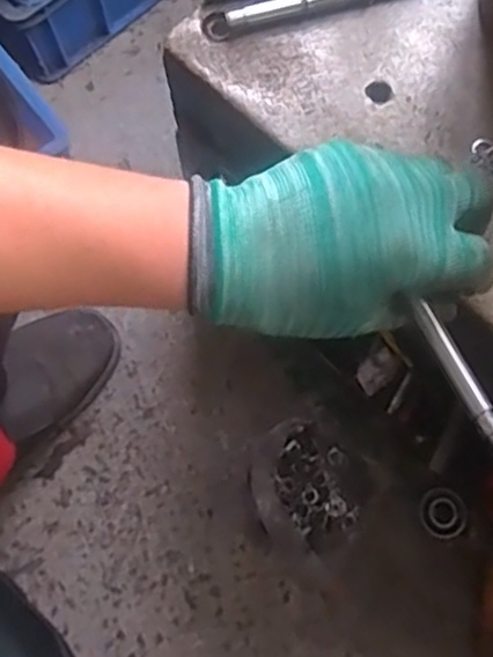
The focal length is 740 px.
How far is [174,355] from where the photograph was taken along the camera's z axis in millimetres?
822

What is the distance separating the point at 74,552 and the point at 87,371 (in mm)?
174

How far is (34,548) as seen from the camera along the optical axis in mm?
790

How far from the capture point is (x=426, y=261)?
317 millimetres

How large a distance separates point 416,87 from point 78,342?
1.593 ft

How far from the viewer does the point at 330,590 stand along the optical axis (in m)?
0.780

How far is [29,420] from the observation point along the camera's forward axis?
0.752 metres

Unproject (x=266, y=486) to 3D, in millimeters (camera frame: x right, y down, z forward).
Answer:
(21, 143, 734)

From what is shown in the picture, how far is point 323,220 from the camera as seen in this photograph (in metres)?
0.322

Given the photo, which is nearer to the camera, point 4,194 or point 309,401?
point 4,194

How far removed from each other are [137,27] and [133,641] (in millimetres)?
675

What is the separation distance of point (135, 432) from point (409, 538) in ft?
0.973

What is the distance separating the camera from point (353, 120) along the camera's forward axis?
399 millimetres

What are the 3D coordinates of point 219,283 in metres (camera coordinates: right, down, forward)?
(-0.012, -0.022, 0.336)

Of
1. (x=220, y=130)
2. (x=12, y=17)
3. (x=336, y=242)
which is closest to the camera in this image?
(x=336, y=242)

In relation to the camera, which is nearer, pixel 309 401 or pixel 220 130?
pixel 220 130

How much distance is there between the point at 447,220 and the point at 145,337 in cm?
54.7

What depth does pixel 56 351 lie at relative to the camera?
2.552ft

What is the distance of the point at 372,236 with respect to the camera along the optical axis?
1.034 ft

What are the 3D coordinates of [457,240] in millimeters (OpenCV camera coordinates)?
(95, -40, 323)

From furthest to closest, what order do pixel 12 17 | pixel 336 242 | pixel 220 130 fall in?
pixel 12 17, pixel 220 130, pixel 336 242

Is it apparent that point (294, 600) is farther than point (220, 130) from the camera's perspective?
Yes

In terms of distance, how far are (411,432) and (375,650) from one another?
204mm
